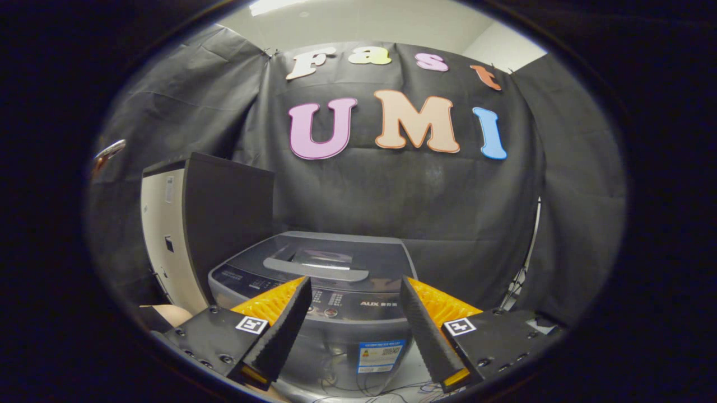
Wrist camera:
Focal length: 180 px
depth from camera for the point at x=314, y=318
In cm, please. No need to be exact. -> 17 centimetres
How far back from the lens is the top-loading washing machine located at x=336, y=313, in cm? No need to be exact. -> 19 centimetres
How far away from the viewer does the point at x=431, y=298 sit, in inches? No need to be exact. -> 4 inches
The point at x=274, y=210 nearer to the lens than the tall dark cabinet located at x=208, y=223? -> no
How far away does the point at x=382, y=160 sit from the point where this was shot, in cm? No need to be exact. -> 65 centimetres
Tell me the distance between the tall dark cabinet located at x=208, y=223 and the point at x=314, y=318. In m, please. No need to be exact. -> 0.26 metres
